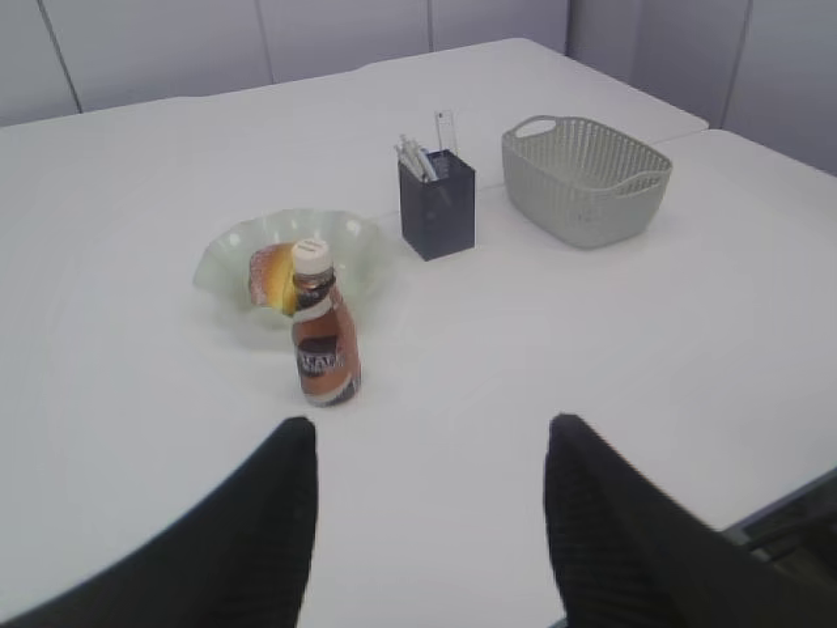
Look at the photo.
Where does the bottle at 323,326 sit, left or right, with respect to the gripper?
For the bottle at 323,326, it's left.
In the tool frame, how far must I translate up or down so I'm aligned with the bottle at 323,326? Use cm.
The gripper should go 14.9 cm down.
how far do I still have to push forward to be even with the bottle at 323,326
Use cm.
39.8 cm in the pointing direction.
